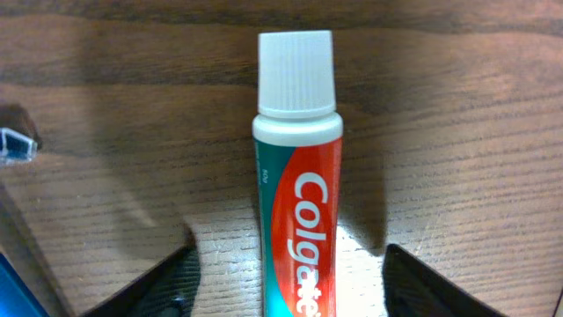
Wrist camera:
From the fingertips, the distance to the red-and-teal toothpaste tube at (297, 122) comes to 5.3 cm.
